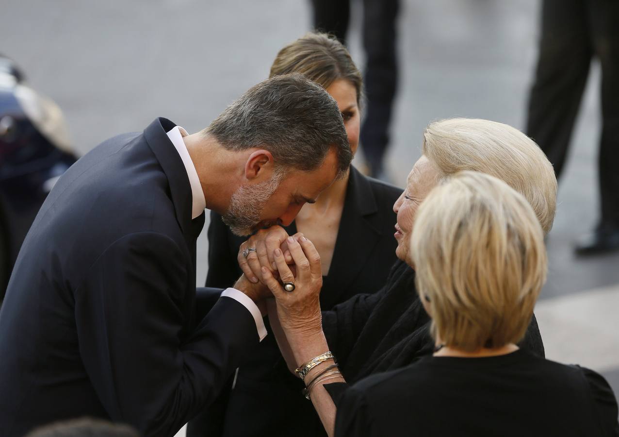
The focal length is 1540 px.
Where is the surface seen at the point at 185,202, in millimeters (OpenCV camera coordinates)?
(-357, -45, 4430)

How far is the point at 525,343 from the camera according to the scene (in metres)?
4.23

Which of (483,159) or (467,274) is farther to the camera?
(483,159)

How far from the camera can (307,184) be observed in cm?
486

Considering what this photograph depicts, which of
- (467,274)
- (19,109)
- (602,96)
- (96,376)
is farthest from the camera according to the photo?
(602,96)

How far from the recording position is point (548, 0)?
10961mm

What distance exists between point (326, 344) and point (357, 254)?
1.04 metres

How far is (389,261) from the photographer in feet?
19.1

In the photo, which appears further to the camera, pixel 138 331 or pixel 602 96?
pixel 602 96

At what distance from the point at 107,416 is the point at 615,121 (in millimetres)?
7142

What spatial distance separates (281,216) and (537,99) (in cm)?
638

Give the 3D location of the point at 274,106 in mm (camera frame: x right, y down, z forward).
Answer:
(-105, -335, 4625)

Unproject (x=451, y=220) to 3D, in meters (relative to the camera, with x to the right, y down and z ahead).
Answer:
(0.32, 0.00, 3.48)

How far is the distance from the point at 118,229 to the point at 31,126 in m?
5.36

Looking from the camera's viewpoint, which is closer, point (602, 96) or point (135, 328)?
point (135, 328)

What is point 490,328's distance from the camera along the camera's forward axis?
352 centimetres

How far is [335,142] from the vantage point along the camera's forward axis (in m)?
4.85

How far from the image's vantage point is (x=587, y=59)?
35.8ft

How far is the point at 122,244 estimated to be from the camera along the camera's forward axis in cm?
390

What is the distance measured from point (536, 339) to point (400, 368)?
2.70ft

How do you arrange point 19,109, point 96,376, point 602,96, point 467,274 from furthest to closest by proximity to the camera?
point 602,96 > point 19,109 > point 96,376 > point 467,274

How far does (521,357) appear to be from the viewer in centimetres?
363

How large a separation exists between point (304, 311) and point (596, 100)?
40.5 feet
